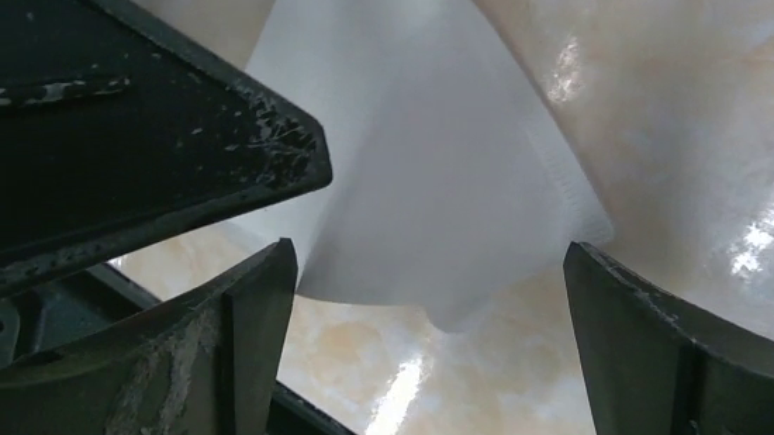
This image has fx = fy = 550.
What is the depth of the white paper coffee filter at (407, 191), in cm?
16.3
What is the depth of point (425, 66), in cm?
15.3
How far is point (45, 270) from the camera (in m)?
0.071
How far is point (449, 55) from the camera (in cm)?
15.0
